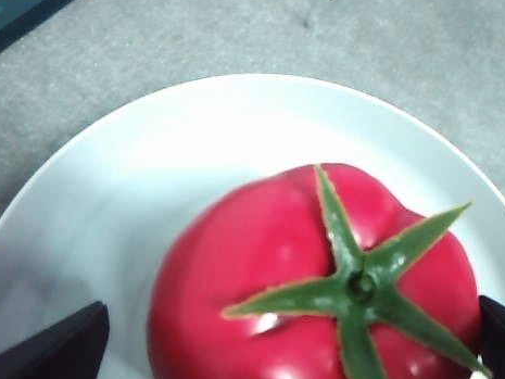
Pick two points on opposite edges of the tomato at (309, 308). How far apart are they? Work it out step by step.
Real size: about 7.0 cm
Edges: (150, 308), (478, 308)
Size in the image = 478 - 150 = 328 px
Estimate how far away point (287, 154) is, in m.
0.192
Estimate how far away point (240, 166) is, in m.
0.185
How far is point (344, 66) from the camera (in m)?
0.223
